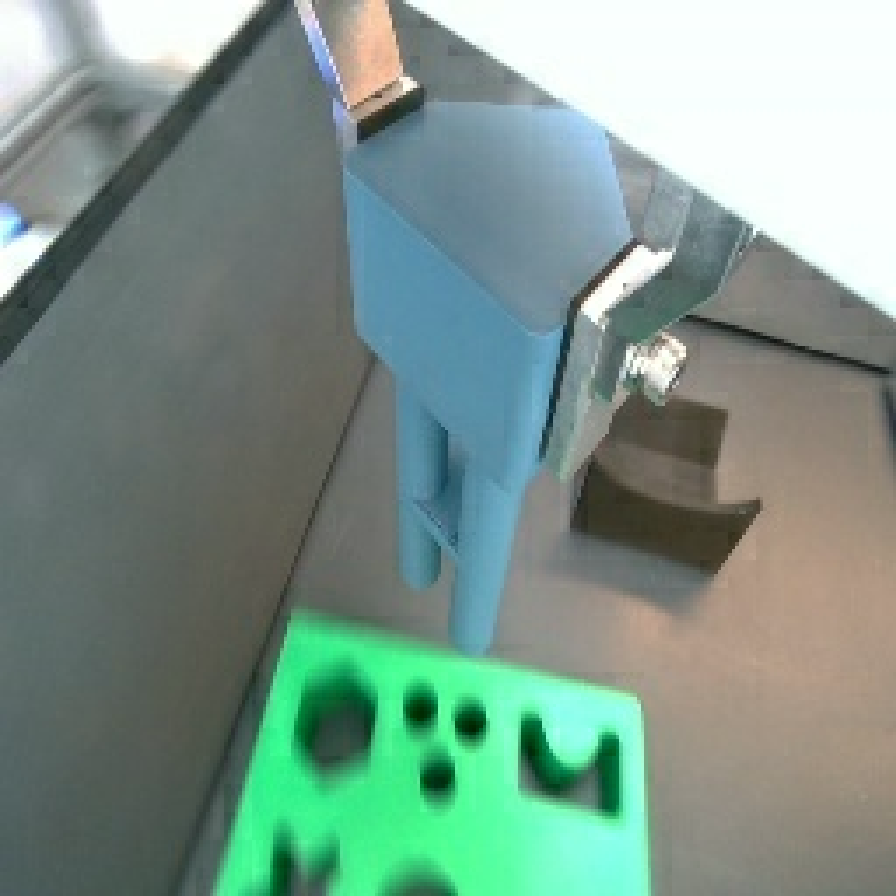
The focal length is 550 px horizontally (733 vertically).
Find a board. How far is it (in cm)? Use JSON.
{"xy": [579, 841], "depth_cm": 30.7}
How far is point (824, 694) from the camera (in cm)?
40.0
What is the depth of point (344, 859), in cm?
30.0
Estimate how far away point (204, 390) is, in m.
0.395
